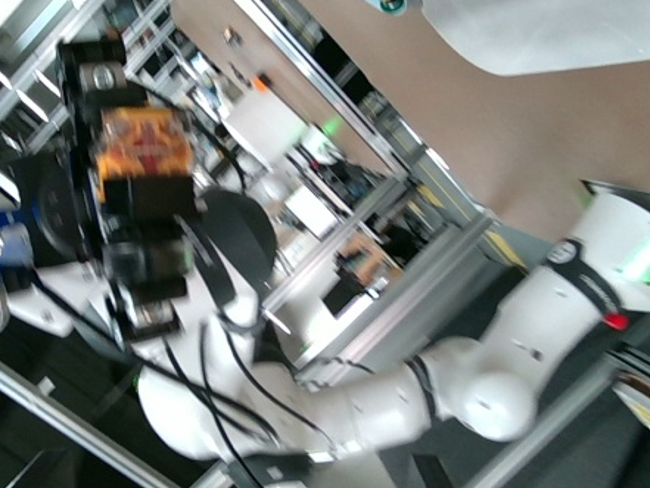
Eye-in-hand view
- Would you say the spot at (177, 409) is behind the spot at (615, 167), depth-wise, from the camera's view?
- Nope.
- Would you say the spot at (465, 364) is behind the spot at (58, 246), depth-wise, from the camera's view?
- Yep.
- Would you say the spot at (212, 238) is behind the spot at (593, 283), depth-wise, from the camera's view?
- Nope.
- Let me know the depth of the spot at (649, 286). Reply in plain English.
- Looks like 32.7 inches.
